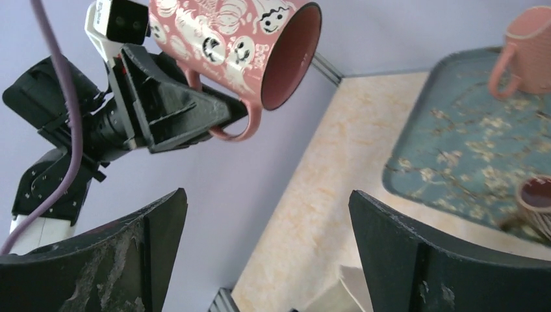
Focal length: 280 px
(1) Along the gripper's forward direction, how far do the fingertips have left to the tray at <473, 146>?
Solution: Looks like 22.4 centimetres.
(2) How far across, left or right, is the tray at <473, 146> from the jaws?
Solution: About 32.5 centimetres right.
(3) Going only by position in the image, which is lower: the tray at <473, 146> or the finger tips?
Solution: In the image, the finger tips appear lower than the tray at <473, 146>.
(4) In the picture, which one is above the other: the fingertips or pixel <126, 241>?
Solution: In the picture, the fingertips are above pixel <126, 241>.
